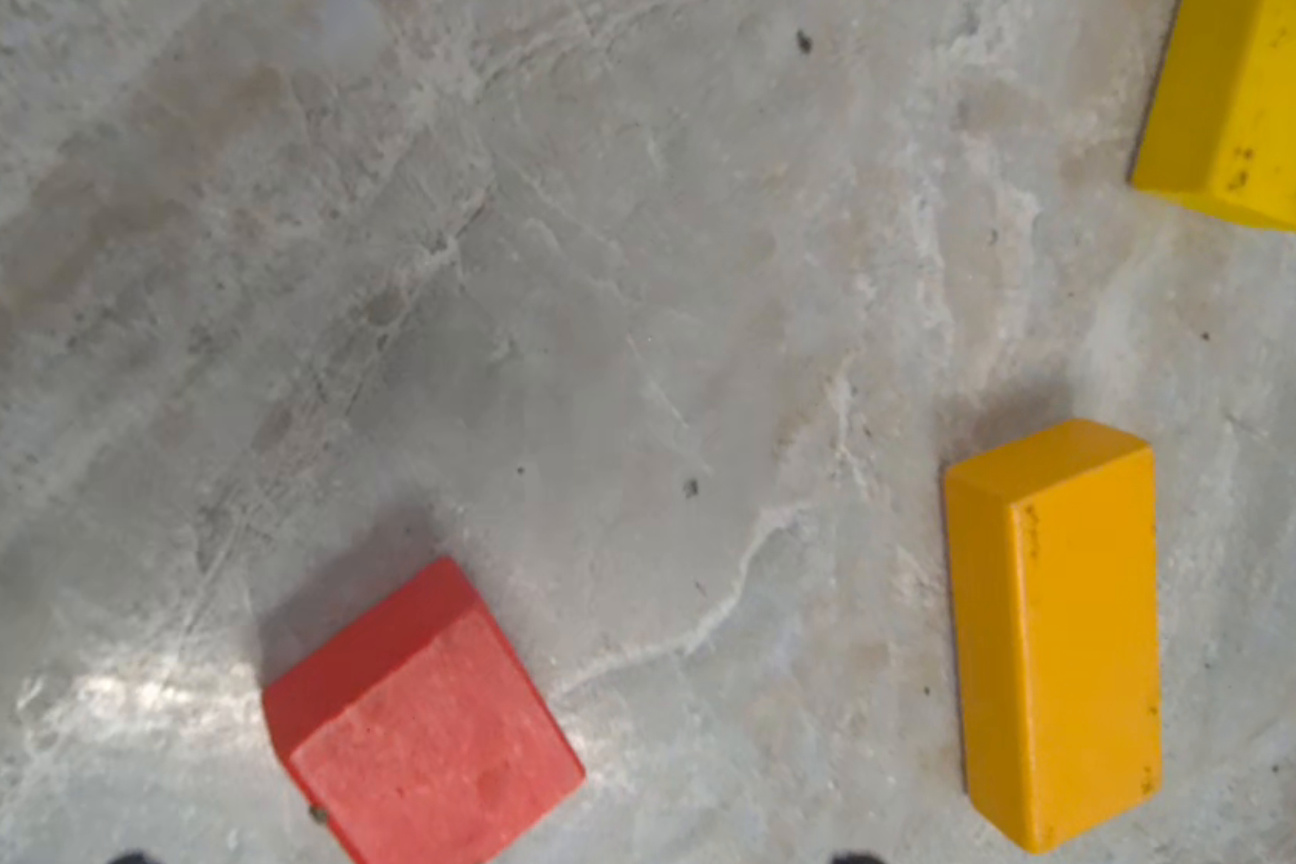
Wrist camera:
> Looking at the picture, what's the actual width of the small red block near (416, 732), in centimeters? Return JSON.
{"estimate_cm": 2.8}
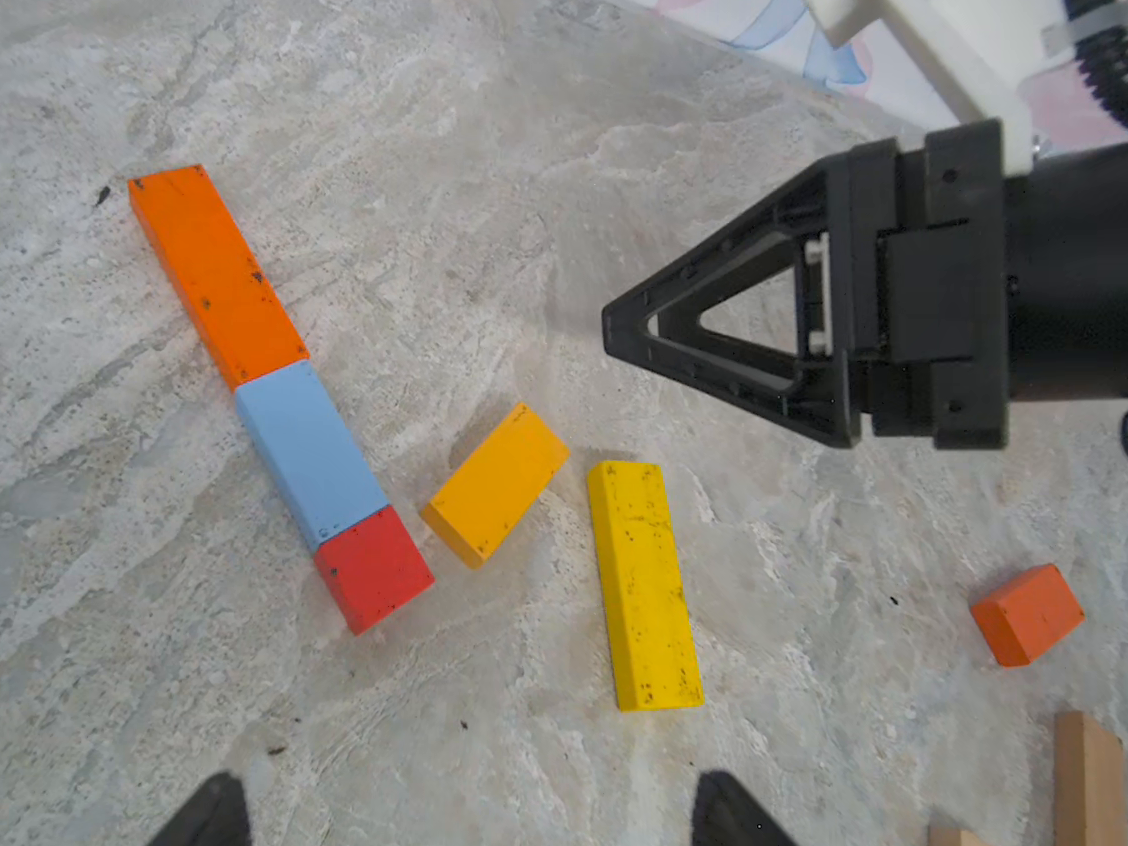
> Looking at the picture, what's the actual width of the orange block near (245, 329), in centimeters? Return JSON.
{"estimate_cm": 3.0}
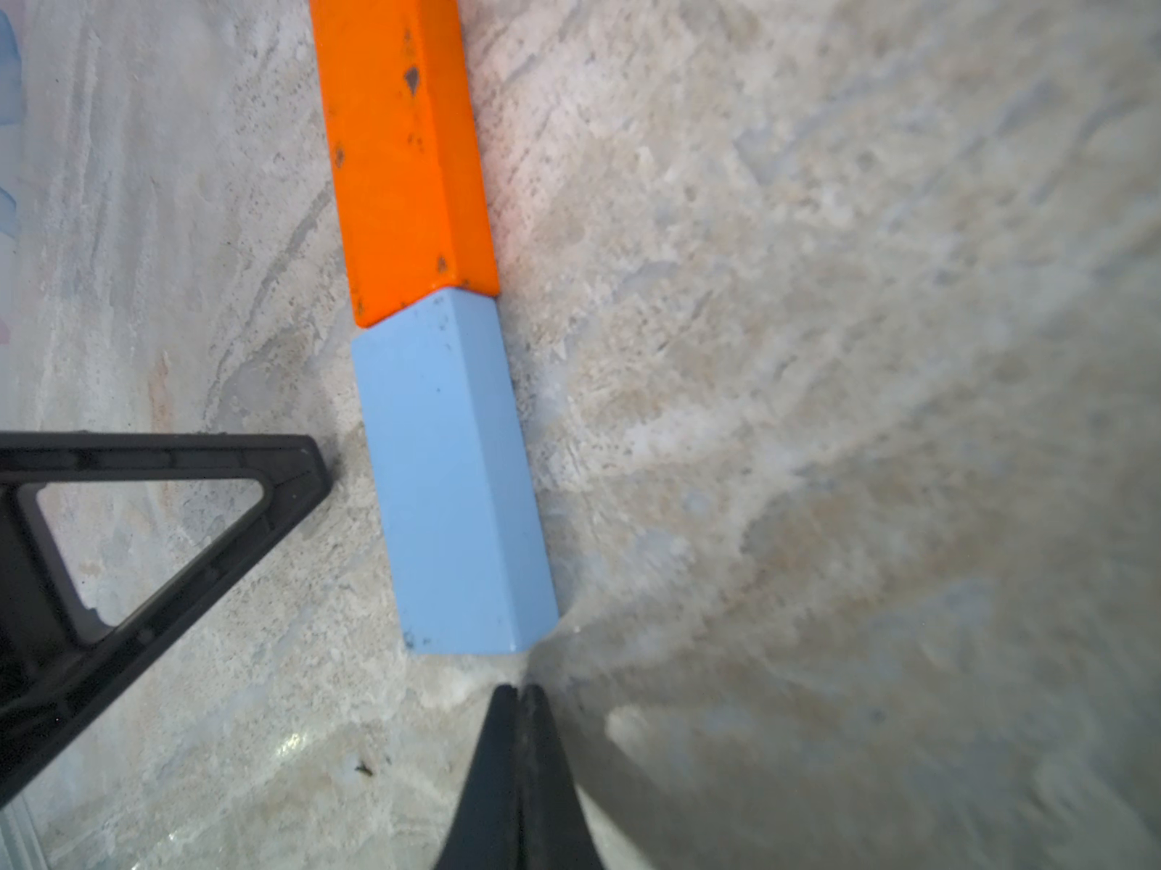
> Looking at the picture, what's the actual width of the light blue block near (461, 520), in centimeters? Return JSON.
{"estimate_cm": 3.1}
